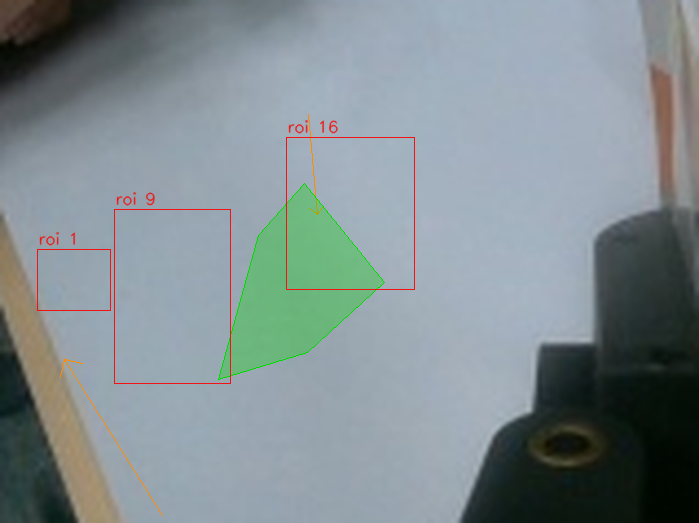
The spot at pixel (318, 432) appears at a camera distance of 30 cm.
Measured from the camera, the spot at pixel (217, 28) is 39 cm away.
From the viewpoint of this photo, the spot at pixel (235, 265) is 34 cm away.
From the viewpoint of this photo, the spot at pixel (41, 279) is 37 cm away.
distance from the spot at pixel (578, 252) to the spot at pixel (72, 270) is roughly 18 cm
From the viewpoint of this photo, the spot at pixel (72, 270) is 36 cm away.
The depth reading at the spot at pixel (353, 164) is 34 cm.
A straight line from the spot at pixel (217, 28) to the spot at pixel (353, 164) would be 9 cm long.
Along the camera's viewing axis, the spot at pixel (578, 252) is 30 cm out.
